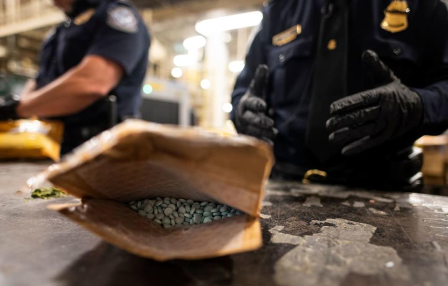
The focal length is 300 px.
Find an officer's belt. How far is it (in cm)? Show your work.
Position in the image: (362, 176)
Edge pixels: (271, 175), (419, 170)
Size in pixels = √((419 - 271)² + (175 - 170)²) = 148 px
Actual size ≈ 26.7 cm
Distance = focal length · actual size / size in pixels = 300 · 26.7 / 148 = 54.1 cm
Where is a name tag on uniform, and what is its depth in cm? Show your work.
Position in the image: (287, 35)
Edge pixels: (272, 44), (301, 27)
Size in pixels = √((301 - 272)² + (44 - 27)²) = 34 px
Actual size ≈ 6.7 cm
Distance = focal length · actual size / size in pixels = 300 · 6.7 / 34 = 59.1 cm
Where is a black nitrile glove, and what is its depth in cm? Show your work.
Position in the image: (374, 110)
Edge pixels: (337, 143), (405, 85)
Size in pixels = √((405 - 337)² + (143 - 85)²) = 89 px
Actual size ≈ 12.9 cm
Distance = focal length · actual size / size in pixels = 300 · 12.9 / 89 = 43.5 cm
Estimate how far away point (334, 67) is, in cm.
52.1
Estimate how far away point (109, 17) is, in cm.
69.4
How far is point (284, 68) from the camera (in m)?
0.597
